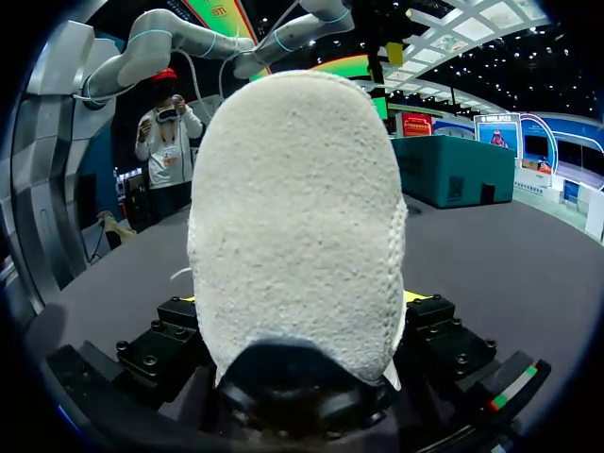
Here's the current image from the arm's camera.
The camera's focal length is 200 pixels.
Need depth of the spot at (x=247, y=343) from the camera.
4.4cm.
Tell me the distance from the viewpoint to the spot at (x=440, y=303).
6.8cm.
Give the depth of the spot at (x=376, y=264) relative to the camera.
4.7cm.
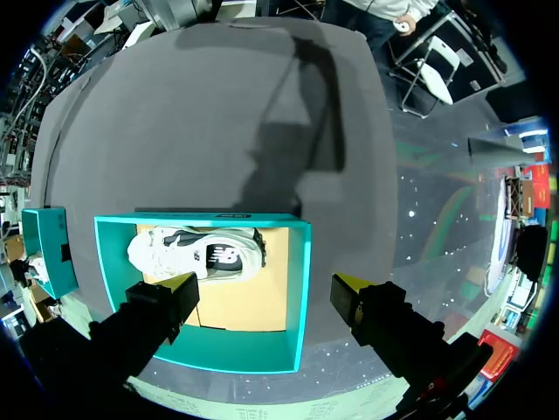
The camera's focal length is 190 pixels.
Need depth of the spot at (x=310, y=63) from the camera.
36.4cm.
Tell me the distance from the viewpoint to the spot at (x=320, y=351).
101.1cm.
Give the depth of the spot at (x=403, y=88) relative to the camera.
116.0cm.
